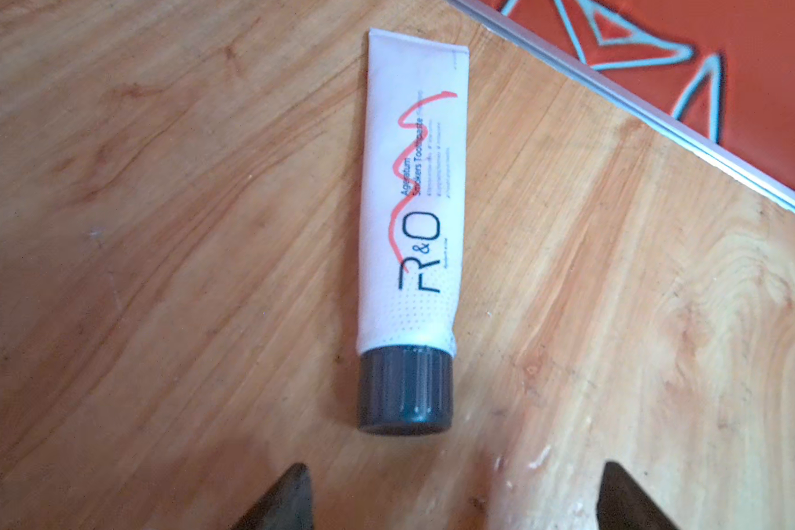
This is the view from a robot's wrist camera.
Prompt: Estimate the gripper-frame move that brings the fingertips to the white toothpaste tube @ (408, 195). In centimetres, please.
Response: 1.5 centimetres to the left, then 4.5 centimetres up, then 7.4 centimetres forward

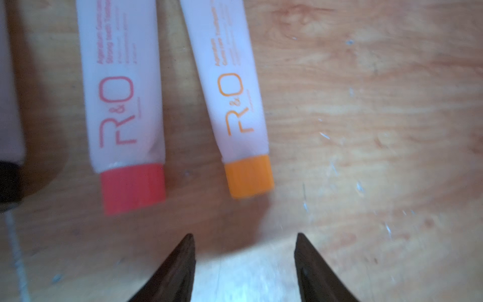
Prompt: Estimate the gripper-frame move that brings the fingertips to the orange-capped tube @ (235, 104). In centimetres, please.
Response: 0.4 centimetres to the left, then 6.5 centimetres up, then 3.6 centimetres forward

